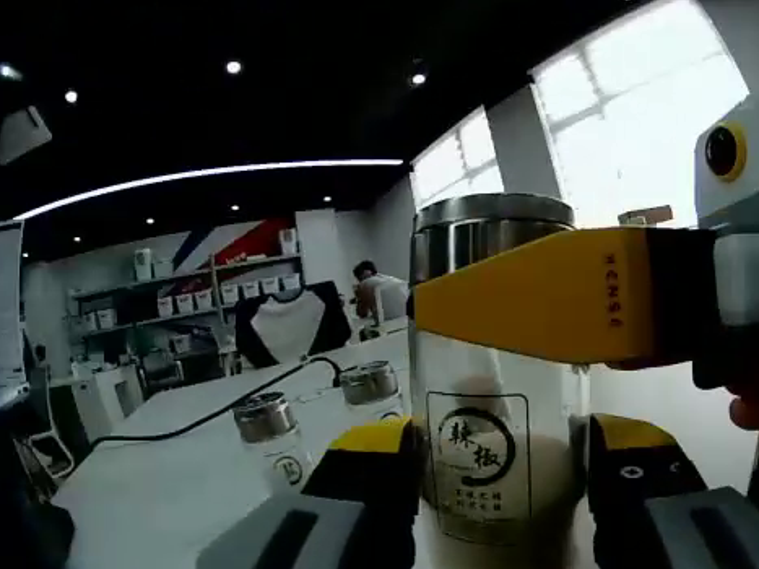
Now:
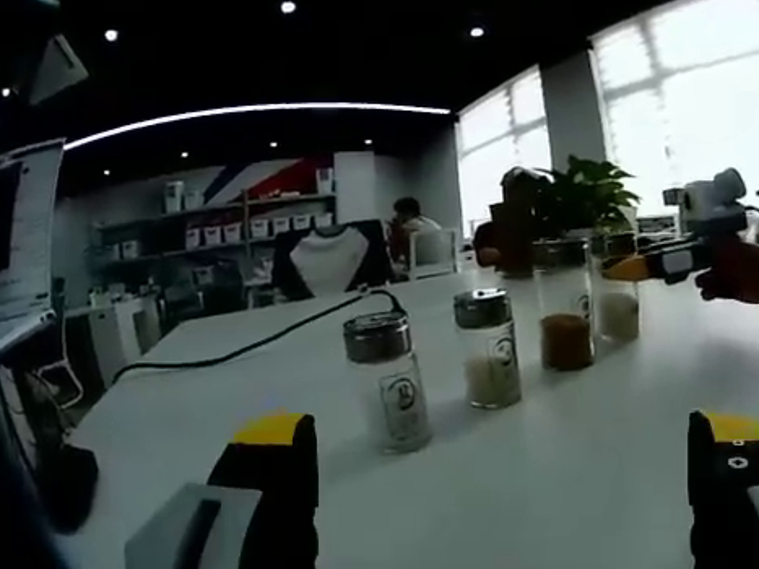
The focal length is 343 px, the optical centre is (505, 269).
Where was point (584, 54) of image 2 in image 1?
[526, 89]
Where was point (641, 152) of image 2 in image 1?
[589, 181]
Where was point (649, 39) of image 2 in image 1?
[588, 66]
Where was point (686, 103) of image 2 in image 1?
[631, 123]
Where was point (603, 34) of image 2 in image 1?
[543, 67]
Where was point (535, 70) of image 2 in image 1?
[481, 111]
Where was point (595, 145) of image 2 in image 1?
[547, 180]
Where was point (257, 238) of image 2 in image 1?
[229, 303]
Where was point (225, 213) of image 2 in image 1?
[194, 280]
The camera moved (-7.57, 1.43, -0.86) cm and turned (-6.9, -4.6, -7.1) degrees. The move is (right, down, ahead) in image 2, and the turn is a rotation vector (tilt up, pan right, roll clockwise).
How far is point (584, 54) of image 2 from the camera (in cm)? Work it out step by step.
Same point in image 1: (526, 89)
Lens distortion: too large to triangulate
Estimated depth ~ 264.5 cm
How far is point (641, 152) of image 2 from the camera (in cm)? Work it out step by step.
Same point in image 1: (589, 181)
Lens distortion: too large to triangulate
Estimated depth ~ 247.6 cm
